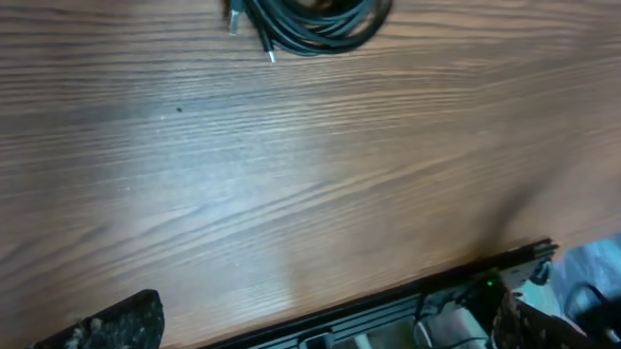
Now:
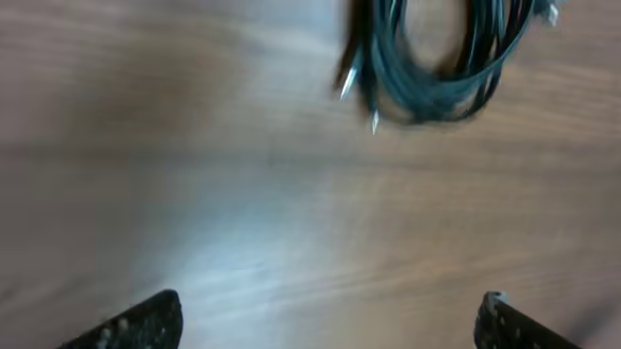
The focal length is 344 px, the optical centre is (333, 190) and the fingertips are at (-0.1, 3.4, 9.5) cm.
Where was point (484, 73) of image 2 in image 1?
[367, 0]
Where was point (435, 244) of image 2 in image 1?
[364, 158]
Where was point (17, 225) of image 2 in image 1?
out of view
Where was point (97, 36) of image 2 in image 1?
out of view
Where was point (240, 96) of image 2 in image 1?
[126, 46]
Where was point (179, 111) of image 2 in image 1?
[67, 71]
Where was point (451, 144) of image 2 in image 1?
[360, 64]
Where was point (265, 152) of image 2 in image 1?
[172, 99]
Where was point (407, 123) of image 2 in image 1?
[309, 51]
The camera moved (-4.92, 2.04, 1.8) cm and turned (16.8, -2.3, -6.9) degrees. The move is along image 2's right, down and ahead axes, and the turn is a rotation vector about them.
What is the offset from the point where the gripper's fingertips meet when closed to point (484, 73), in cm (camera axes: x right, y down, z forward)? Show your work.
In image 1: (367, 0)
Lens distortion: small
Corrected for the turn = (367, 0) rotated by (-16.8, 2.3, 6.9) degrees = (392, 121)
Disparity in x = 392 − 484 = -92 px
Pixels from centre = 392 − 333 = 59 px
Depth = (focal length × move right − pixels from centre × move ahead) ÷ disparity = (344 × (-4.92) − 59 × 1.8) ÷ (-92) = (-1692.48 − 106.2) ÷ (-92) = -1798.68 ÷ (-92) = 19.6 cm
Right of the camera ≈ 8.7 cm
Down from the camera ≈ -6.8 cm
Offset = (right, down, depth) − fingertips = (8.7, -6.8, 19.6) − (-0.1, 3.4, 9.5) = (8.8, -10.2, 10.1) cm
Would the fingertips close on that exact spot? no
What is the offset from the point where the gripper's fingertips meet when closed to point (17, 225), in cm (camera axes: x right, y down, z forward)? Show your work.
In image 1: out of view, so can't triangulate
Depth by eye ≈ 19.8 cm
Right of the camera ≈ -18.5 cm
Down from the camera ≈ 2.0 cm
Offset = (right, down, depth) − fingertips = (-18.5, 2.0, 19.8) − (-0.1, 3.4, 9.5) = (-18.4, -1.4, 10.3) cm
Would the fingertips close on that exact spot? no
